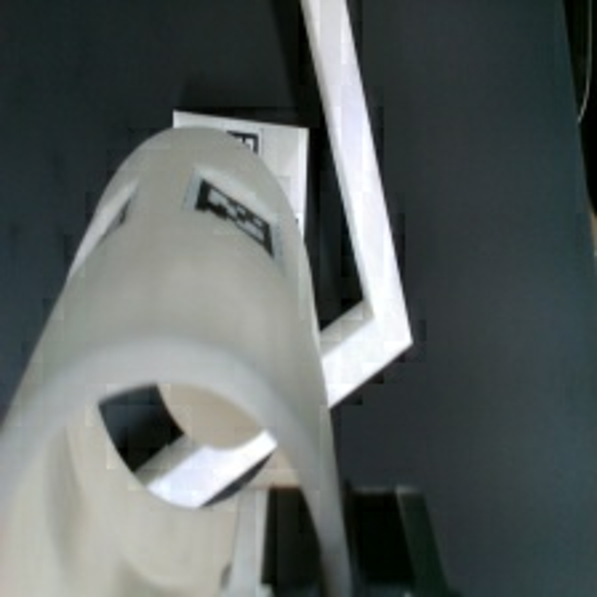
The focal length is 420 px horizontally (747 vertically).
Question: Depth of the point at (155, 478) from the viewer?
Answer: Roughly 26.6 centimeters.

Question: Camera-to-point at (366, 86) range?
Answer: Roughly 28.3 centimeters.

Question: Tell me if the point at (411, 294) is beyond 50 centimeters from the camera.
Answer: No.

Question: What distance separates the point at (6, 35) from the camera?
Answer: Roughly 25.6 centimeters.

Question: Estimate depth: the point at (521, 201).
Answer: Roughly 30.4 centimeters.

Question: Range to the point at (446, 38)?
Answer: Roughly 28.5 centimeters.

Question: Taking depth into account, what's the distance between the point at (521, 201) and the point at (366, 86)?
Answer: Roughly 12.3 centimeters.

